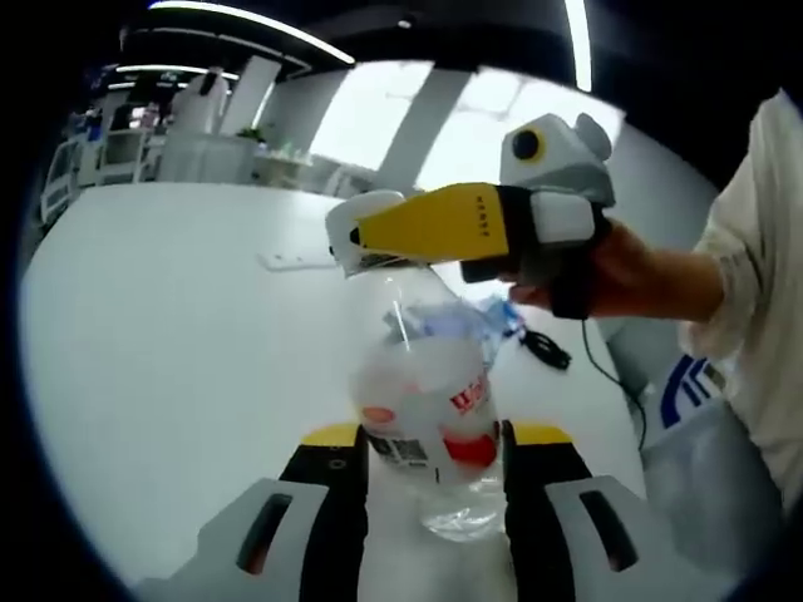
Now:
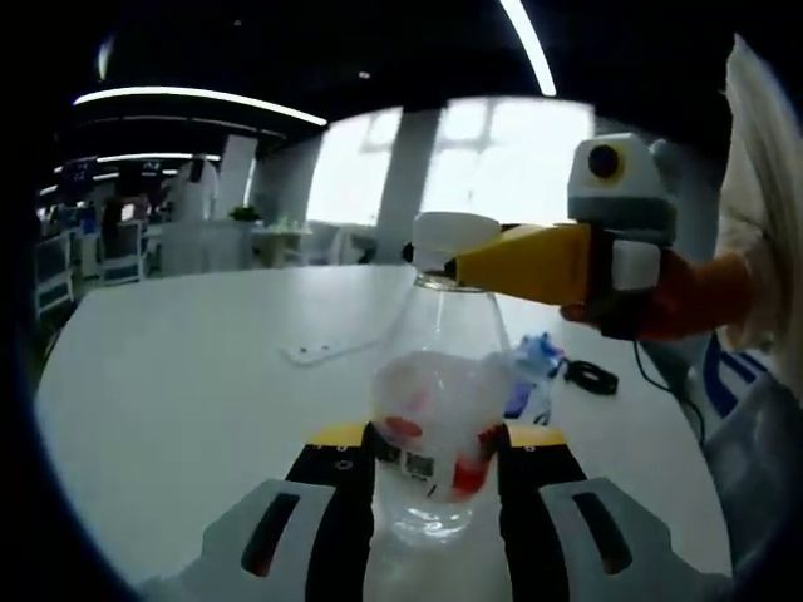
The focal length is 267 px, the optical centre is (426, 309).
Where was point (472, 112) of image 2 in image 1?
[502, 83]
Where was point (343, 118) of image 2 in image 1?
[372, 60]
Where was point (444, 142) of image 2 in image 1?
[467, 105]
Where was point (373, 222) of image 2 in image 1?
[375, 167]
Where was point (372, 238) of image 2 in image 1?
[370, 182]
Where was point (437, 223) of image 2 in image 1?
moved
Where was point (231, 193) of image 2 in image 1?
[242, 114]
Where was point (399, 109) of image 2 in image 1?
[430, 64]
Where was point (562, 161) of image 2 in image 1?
hidden
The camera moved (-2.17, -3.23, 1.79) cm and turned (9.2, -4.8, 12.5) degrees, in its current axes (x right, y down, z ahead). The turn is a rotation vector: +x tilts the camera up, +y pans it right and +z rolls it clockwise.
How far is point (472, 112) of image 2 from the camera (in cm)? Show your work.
Match in image 1: (502, 83)
Lens distortion: too large to triangulate
Depth by eye ≈ 237.6 cm
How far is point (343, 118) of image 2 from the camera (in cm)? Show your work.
Match in image 1: (372, 60)
Lens distortion: too large to triangulate
Depth by eye ≈ 333.2 cm
